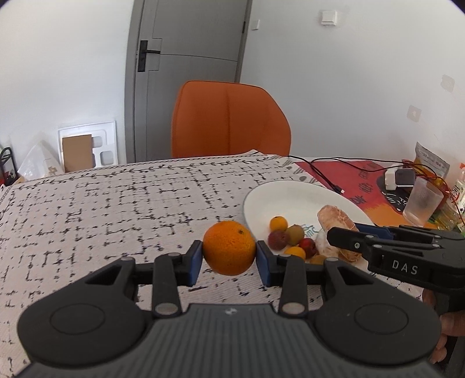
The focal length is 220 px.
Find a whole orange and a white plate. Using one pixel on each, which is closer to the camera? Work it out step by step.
Whole orange: pixel (228, 243), depth: about 13.9 cm
White plate: pixel (298, 201), depth: about 34.4 cm
Comparison: 13.9 < 34.4
Answer: whole orange
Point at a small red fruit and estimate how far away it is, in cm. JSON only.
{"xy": [307, 244], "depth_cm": 24.7}
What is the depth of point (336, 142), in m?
0.93
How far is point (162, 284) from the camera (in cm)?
7.3
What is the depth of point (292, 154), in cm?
122.3
